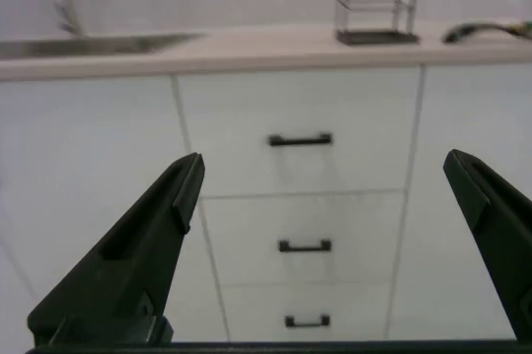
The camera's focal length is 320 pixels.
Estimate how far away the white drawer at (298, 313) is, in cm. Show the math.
Actual size ~ 35.6 cm
Opposite edges: (226, 315), (385, 311)
Size in pixels = sqrt((385 - 226)**2 + (315 - 311)**2) = 159 px
Depth = focal length * actual size / size in pixels = 320 * 35.6 / 159 = 71.6 cm
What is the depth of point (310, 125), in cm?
52.1
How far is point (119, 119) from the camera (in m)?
0.504
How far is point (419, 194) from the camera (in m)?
0.585
